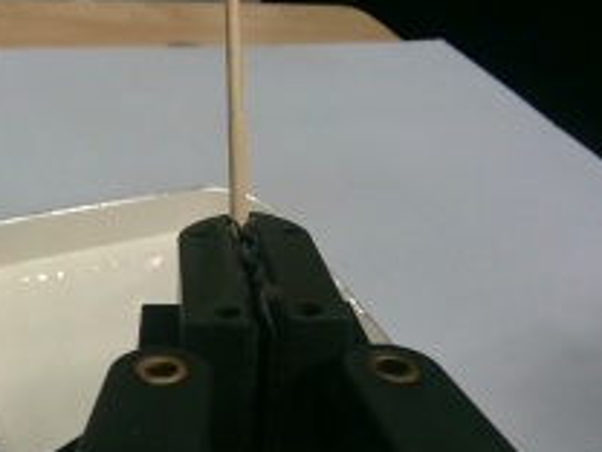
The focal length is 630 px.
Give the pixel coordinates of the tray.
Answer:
(1, 279)

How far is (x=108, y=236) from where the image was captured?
243mm

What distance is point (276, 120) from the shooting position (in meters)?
0.374

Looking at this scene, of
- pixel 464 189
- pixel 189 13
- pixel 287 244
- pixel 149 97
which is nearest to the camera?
pixel 287 244

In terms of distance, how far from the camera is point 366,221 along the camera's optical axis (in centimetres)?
33.4

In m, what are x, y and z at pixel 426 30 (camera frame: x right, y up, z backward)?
(0.199, 0.319, -1.098)

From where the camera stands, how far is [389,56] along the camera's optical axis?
513mm

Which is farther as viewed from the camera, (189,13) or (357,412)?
(189,13)

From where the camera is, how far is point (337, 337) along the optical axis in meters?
0.080

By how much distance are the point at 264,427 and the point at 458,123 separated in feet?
1.350

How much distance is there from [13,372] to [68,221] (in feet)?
0.208

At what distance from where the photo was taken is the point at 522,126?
0.505m

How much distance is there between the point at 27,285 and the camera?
0.215m

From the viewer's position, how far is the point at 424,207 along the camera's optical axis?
14.47 inches

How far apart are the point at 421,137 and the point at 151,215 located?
0.227 m

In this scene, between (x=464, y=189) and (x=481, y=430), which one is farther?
(x=464, y=189)

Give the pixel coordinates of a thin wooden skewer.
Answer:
(232,62)

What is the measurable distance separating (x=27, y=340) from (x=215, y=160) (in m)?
0.150

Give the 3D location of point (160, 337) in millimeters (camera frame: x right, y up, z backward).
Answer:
(-19, -15, -84)
